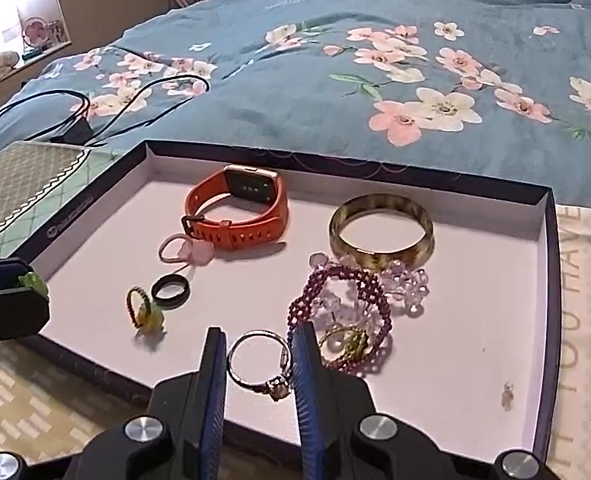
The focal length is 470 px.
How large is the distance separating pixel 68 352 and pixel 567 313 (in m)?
0.25

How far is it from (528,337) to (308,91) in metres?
0.44

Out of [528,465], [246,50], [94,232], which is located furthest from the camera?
[246,50]

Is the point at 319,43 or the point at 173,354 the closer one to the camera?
the point at 173,354

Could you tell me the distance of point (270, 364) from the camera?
216 millimetres

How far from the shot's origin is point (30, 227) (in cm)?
33.3

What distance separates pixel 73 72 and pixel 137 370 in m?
0.98

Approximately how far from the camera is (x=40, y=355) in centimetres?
22.9

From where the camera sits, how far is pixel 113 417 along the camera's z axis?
0.656 feet

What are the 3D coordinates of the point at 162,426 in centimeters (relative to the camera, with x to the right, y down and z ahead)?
(-2.4, 3.4, 7.9)

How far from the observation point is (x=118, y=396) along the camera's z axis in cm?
20.5

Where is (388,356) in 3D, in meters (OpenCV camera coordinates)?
(0.044, 0.055, 0.212)

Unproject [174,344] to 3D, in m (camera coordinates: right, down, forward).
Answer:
(-0.061, 0.054, 0.230)

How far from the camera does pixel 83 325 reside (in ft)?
0.81

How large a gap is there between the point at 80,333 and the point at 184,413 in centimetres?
18.4

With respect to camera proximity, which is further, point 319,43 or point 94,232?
point 319,43

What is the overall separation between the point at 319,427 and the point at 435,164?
0.41 m

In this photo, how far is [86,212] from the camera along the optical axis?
30.7cm

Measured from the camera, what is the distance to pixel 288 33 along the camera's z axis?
2.782ft

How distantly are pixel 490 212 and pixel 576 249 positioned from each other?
0.198 feet

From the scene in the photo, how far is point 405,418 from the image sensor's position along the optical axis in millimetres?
186

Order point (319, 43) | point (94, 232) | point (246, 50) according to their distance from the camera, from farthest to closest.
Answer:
point (246, 50) → point (319, 43) → point (94, 232)

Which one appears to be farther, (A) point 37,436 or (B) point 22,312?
(A) point 37,436
